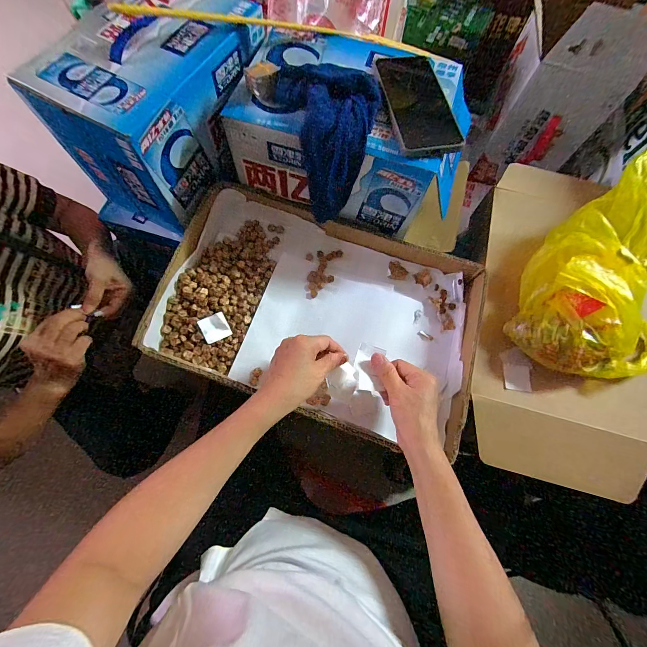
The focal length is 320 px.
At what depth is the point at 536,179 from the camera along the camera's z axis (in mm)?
536

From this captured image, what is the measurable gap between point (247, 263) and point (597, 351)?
19.32 inches

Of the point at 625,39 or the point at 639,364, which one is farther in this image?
the point at 625,39

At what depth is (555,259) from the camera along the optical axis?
0.433m

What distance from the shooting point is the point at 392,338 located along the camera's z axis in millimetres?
485

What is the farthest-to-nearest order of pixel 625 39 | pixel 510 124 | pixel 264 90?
pixel 510 124
pixel 625 39
pixel 264 90

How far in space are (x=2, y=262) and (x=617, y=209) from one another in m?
0.902

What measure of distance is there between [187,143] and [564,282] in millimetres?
520

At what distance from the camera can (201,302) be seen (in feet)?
1.446

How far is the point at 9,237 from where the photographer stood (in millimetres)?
508

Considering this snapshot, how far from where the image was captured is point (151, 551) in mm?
277

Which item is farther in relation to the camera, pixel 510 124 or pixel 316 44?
pixel 510 124

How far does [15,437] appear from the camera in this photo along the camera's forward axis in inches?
17.95

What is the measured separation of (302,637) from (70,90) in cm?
56.5

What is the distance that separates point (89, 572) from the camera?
10.06 inches

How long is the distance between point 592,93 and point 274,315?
2.365 ft

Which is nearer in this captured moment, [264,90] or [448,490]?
[448,490]

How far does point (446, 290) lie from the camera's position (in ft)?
1.674

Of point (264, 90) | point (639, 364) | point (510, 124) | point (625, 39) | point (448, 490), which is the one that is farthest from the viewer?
point (510, 124)

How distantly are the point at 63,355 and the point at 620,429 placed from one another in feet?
2.453

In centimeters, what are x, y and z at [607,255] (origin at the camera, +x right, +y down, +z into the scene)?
(36.6, -8.7, 40.8)

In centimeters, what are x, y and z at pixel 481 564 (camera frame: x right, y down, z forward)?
(14.8, 22.6, 29.7)

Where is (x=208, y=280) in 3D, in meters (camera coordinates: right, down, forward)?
(-0.165, -0.062, 0.456)
